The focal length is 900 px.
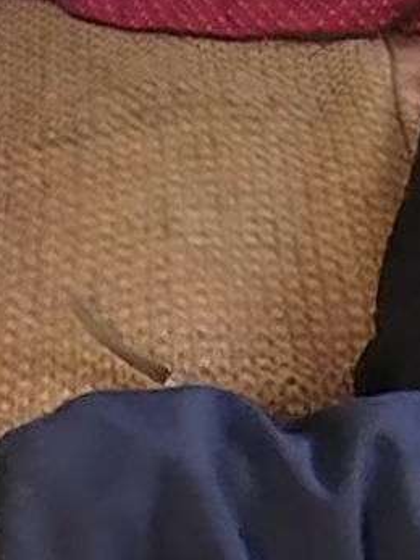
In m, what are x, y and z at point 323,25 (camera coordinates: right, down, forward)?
(0.096, -0.213, 0.740)

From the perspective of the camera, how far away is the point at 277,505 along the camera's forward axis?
10.23 inches

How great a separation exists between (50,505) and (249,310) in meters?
0.381

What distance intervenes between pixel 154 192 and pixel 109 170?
42mm

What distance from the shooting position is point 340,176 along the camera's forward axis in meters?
0.671

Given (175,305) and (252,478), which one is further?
(175,305)

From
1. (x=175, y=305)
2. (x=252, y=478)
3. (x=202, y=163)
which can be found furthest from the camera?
(x=202, y=163)

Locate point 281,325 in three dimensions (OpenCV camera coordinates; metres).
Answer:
(0.048, 0.029, 0.623)

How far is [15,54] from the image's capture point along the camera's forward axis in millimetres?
736

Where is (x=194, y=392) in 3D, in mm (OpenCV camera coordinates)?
(-5, 36, 297)

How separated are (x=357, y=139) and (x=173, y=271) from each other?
0.571 ft

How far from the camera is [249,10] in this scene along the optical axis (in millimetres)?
742

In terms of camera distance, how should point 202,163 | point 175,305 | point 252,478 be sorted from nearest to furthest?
point 252,478 → point 175,305 → point 202,163

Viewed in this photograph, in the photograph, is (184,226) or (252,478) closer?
(252,478)

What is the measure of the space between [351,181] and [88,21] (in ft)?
0.889

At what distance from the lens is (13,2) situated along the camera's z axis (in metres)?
0.758

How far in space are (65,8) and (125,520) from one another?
1.947 feet

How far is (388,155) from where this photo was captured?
0.678 meters

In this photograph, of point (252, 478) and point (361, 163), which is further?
point (361, 163)

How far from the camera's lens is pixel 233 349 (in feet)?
2.002

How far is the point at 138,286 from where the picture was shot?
0.632m

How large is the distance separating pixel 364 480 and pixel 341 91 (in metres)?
0.493

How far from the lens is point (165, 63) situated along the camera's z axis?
28.28 inches
